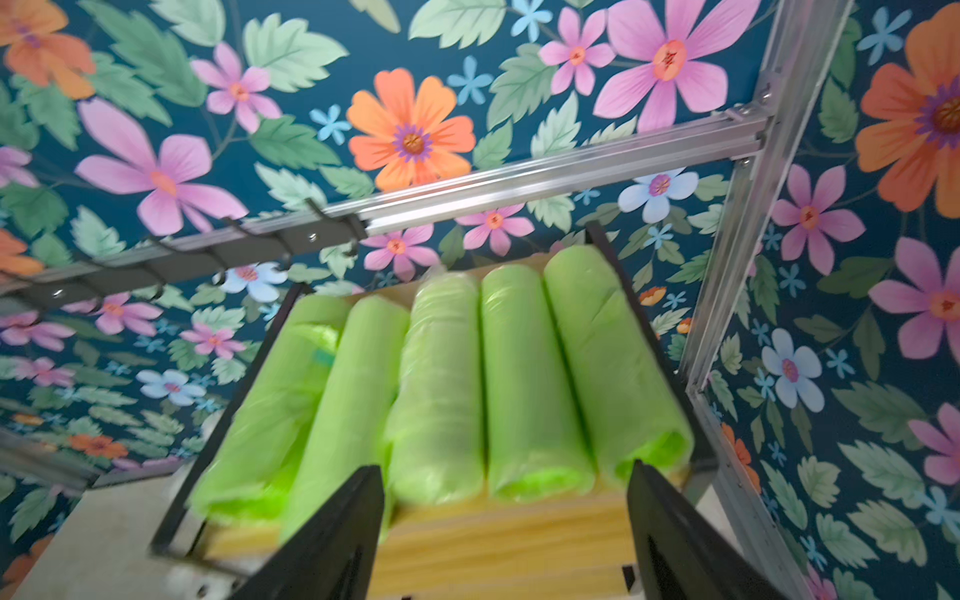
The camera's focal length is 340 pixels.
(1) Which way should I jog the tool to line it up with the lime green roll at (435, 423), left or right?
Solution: Left
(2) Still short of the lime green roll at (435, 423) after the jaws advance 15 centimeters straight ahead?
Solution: No
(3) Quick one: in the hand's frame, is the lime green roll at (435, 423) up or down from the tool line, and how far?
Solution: Down: 4.6 centimeters
